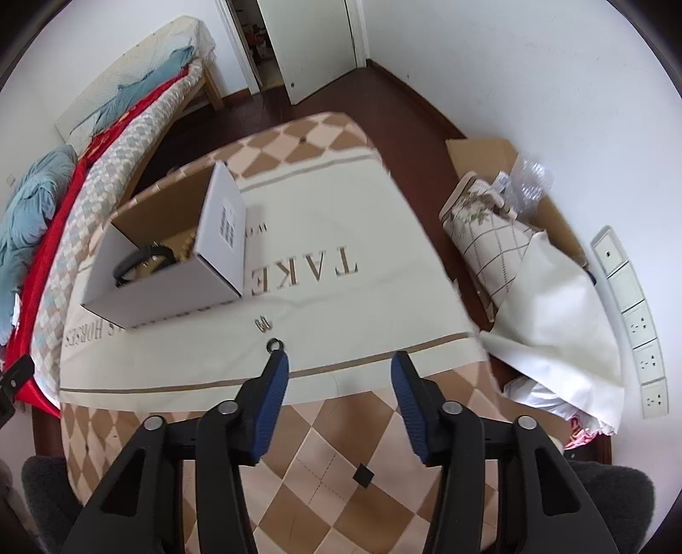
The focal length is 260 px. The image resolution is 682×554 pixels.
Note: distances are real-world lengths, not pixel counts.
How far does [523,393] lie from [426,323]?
0.445 meters

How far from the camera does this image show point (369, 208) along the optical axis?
0.809 ft

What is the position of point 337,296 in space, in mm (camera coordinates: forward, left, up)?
(211, 1, -5)

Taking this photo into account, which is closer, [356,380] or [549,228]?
[356,380]

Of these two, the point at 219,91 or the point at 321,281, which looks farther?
the point at 219,91

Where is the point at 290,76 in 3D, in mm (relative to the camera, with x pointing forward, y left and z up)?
(1121, 282, 1226)

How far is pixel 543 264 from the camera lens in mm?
439

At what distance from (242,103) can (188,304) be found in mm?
2003

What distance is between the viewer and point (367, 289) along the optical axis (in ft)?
0.687

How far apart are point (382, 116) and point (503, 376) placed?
1.232 meters

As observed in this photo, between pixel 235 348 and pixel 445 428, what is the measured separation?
0.180m

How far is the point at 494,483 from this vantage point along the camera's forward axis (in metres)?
0.124

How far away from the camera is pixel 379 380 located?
0.177 metres

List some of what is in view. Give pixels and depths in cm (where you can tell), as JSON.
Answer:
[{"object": "door", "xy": [307, 43]}, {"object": "box", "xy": [171, 290], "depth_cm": 18.9}, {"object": "small black ring", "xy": [274, 343]}, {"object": "power strip", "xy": [635, 320]}]

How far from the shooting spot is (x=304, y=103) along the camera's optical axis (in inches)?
51.02

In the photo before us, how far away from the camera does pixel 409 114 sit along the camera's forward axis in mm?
1086

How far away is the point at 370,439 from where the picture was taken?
159mm

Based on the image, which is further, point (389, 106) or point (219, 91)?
point (219, 91)
